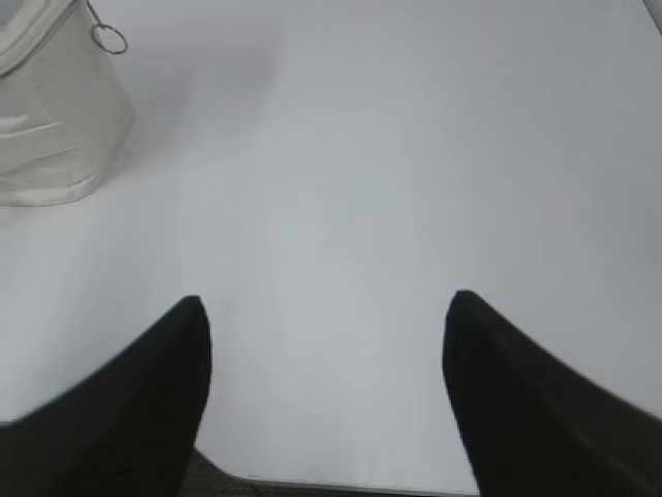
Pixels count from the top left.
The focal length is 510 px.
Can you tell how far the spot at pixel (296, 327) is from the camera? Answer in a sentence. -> It's about 0.357 meters away.
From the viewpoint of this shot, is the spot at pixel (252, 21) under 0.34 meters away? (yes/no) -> No.
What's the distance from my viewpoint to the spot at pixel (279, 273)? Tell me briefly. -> Maybe 0.383 meters.
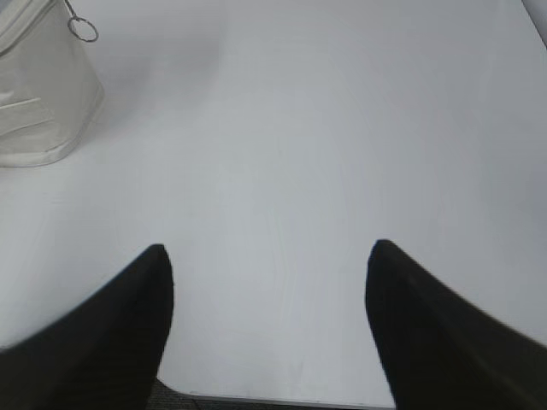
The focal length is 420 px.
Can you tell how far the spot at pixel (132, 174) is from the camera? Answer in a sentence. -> It's about 0.424 meters away.
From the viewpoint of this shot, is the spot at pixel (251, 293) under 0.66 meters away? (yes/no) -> Yes.
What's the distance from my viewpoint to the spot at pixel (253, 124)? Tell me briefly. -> Maybe 0.455 meters.
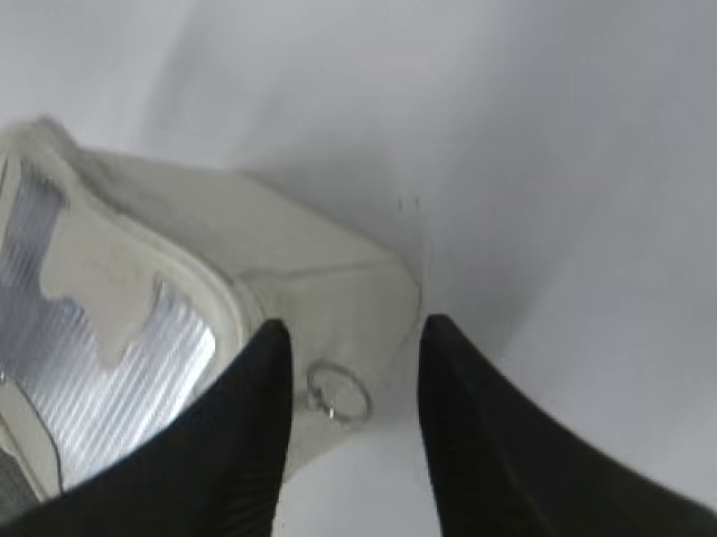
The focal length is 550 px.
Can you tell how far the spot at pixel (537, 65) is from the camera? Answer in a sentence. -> It's about 0.277 meters away.
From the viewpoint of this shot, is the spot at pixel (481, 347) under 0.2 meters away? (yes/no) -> No.
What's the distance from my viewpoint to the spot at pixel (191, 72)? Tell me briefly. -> Maybe 0.398 meters.
